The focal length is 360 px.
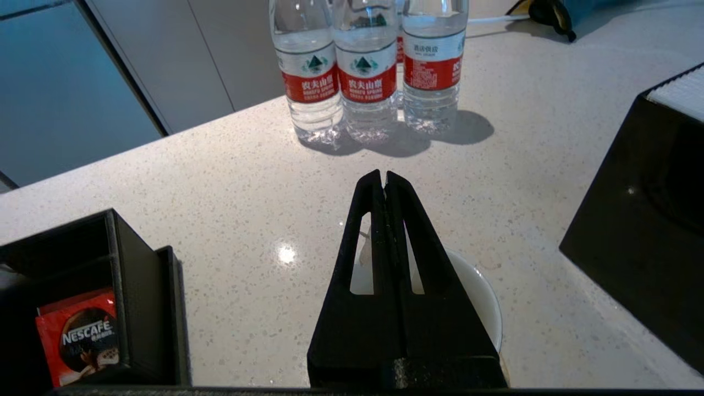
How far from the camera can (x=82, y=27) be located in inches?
46.51

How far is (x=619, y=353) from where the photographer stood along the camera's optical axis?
249mm

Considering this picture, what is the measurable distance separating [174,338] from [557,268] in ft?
1.026

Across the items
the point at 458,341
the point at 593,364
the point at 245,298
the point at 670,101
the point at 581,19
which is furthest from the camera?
the point at 581,19

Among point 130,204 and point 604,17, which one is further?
point 604,17

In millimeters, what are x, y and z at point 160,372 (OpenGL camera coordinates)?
(-135, -118, -250)

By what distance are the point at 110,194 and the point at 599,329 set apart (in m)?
0.504

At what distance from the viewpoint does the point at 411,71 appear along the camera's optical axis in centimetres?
37.0

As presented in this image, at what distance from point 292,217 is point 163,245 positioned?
133mm

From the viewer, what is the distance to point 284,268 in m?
0.328

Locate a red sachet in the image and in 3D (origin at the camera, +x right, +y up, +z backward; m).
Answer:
(82,338), at (-0.195, -0.097, -0.257)

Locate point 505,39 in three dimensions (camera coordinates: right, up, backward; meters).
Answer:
(0.226, 0.243, -0.529)

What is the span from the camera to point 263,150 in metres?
0.439

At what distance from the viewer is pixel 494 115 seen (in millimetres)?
425

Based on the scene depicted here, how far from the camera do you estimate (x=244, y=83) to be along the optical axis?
1607 millimetres

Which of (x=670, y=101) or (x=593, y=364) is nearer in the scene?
(x=670, y=101)

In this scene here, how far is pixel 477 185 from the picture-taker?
1.180ft

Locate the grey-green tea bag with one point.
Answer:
(365, 252)

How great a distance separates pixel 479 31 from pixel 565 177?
31.2 centimetres
